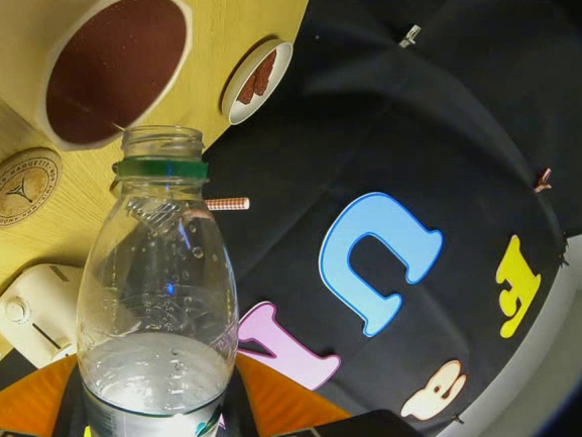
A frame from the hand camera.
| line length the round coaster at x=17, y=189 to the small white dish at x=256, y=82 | 47 cm. |
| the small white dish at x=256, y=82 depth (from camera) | 57 cm. |
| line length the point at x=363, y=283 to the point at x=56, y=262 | 64 cm. |
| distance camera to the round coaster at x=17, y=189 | 22 cm. |
